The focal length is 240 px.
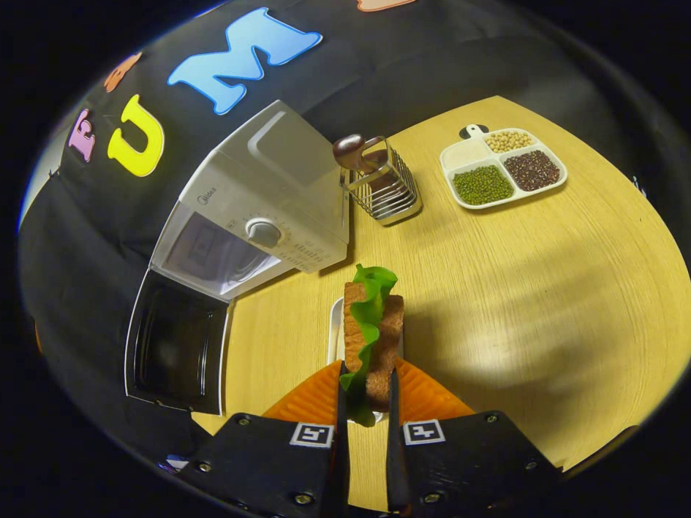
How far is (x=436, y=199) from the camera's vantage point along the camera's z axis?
0.295m

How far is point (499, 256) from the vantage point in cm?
20.3

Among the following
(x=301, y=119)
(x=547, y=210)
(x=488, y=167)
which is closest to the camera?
(x=547, y=210)

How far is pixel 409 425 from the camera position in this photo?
0.060m

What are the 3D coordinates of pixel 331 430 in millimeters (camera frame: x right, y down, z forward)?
(-6, 66, 60)

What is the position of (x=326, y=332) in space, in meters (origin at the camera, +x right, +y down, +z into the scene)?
(-0.027, 0.113, 0.307)

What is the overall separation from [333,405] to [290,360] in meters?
0.282

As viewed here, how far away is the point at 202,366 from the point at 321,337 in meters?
0.380

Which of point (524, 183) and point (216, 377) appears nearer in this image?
point (524, 183)

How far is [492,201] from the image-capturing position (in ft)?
0.730

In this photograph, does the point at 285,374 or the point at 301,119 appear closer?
the point at 285,374

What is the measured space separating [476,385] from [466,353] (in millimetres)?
37

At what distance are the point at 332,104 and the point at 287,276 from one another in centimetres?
44.6

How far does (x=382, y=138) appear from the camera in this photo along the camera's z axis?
0.277m

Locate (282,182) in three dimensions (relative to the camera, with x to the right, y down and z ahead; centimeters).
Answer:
(-7.9, -10.7, 26.9)

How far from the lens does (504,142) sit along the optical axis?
23.2 cm

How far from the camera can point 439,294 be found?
0.231 metres

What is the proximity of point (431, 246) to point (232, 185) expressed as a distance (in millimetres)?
236

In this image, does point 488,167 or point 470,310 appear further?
point 488,167

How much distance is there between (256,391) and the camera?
0.351 meters

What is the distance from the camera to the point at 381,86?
1.254 feet

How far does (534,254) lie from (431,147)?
0.290 m

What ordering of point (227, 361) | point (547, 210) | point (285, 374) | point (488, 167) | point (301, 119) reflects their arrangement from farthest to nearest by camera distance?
point (227, 361) > point (301, 119) > point (285, 374) > point (488, 167) > point (547, 210)
